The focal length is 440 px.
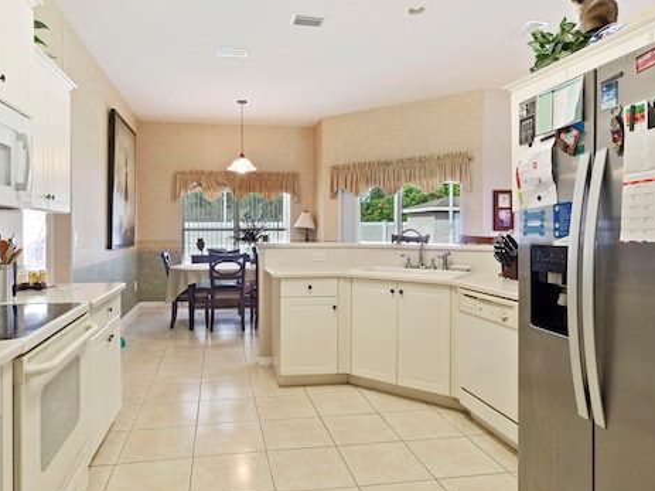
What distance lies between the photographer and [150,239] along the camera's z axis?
21.7ft

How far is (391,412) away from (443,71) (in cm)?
356

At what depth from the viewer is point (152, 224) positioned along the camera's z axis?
660 centimetres

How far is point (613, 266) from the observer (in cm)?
140

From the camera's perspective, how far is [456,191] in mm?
5864

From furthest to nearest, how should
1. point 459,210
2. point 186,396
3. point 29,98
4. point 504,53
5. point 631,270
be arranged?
1. point 459,210
2. point 504,53
3. point 186,396
4. point 29,98
5. point 631,270

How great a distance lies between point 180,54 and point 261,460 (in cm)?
360

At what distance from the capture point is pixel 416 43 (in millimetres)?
4042

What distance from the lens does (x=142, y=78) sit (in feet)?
15.4

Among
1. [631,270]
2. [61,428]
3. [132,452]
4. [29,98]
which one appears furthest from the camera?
[132,452]

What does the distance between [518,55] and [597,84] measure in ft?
11.0

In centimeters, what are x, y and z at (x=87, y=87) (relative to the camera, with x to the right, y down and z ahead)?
(-221, -146, 385)

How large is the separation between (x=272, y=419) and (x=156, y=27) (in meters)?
3.20

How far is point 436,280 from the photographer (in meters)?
3.05

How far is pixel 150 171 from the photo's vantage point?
6553mm

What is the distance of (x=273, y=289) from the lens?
3.75 metres

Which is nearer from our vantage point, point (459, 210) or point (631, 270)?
point (631, 270)

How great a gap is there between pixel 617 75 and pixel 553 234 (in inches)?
21.4

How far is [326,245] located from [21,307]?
2.54 metres

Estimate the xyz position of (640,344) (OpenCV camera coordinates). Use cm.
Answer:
(88, 28, 133)

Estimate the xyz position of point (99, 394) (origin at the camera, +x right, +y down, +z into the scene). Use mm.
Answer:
(-1189, 774, 2189)

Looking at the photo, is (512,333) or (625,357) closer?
(625,357)

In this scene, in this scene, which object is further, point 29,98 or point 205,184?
point 205,184
